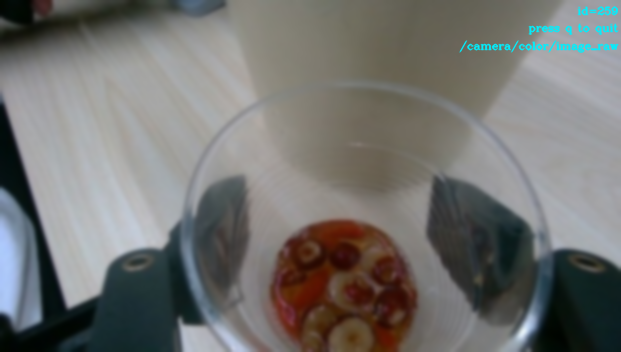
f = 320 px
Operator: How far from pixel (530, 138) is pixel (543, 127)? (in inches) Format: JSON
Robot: {"value_in": 0.6}
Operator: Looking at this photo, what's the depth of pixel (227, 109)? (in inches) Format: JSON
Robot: {"value_in": 8.6}
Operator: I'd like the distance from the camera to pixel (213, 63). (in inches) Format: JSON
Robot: {"value_in": 9.7}
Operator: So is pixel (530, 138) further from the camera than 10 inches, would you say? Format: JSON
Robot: {"value": false}
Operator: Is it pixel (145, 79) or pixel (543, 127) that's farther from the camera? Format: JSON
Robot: {"value": "pixel (145, 79)"}
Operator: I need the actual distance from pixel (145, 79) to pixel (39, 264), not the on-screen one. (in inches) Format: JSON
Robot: {"value_in": 5.5}
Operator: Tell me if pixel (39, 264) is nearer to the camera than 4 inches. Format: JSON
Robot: {"value": false}
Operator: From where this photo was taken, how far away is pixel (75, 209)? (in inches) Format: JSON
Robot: {"value_in": 7.1}
